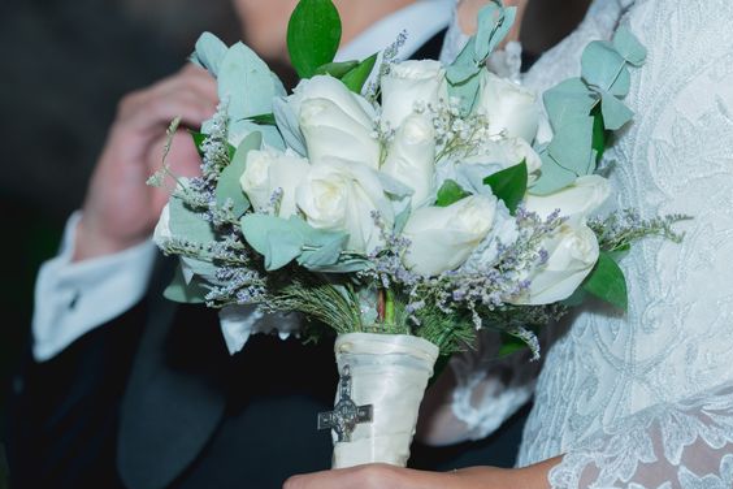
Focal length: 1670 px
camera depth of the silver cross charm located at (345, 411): 0.93 meters
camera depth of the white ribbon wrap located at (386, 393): 0.93 meters
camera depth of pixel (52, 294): 1.39 meters
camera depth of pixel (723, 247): 0.95 meters
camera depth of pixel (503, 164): 0.90 meters
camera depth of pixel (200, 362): 1.39 meters
